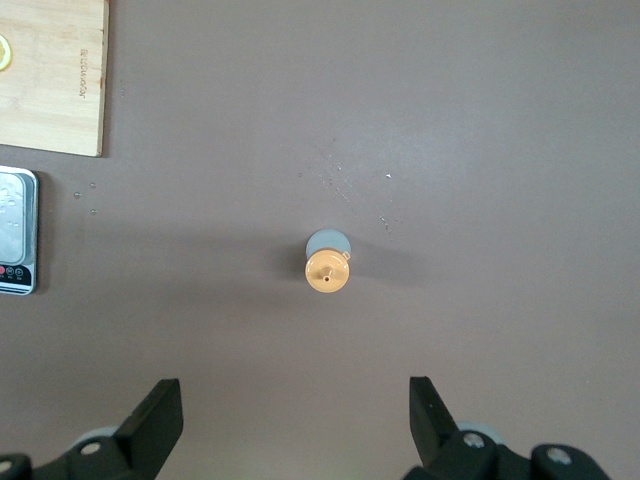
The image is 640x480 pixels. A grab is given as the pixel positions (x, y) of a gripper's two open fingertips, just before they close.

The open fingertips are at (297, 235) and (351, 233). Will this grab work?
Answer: No

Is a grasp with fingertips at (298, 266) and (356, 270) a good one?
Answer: Yes

